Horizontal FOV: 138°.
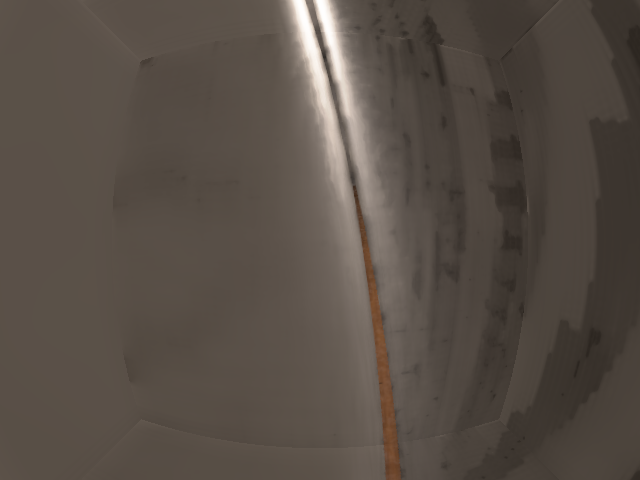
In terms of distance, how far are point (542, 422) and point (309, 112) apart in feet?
1.254

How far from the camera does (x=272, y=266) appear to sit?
0.109 meters

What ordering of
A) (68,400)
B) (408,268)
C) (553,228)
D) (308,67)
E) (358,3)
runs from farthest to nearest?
(308,67) > (408,268) > (358,3) > (553,228) > (68,400)

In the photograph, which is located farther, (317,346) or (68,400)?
(317,346)

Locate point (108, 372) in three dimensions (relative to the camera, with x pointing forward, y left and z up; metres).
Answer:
(0.027, 0.032, -0.020)

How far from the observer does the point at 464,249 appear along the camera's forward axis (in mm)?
98

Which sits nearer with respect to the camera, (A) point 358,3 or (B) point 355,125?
(A) point 358,3

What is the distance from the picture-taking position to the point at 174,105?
0.055 meters

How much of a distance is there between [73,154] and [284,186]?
0.125m

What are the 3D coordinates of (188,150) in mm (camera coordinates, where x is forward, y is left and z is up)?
(60, 34, 23)

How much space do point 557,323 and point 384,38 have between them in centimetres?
17.5

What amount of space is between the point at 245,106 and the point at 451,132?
0.087 m

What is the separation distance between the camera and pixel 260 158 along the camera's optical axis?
0.380 feet

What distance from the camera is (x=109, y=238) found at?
0.034 metres

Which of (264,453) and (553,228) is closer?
(553,228)

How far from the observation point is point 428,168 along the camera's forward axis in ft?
0.420

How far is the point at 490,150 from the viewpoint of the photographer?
0.200 ft

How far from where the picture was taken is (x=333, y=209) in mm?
416

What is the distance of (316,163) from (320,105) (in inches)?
14.75

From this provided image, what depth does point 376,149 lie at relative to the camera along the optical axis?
1.140 ft

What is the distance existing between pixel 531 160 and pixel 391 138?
18.6 cm

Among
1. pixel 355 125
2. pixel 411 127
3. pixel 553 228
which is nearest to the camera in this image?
pixel 553 228

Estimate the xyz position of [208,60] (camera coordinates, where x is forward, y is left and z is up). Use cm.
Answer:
(7.3, 3.9, 6.3)
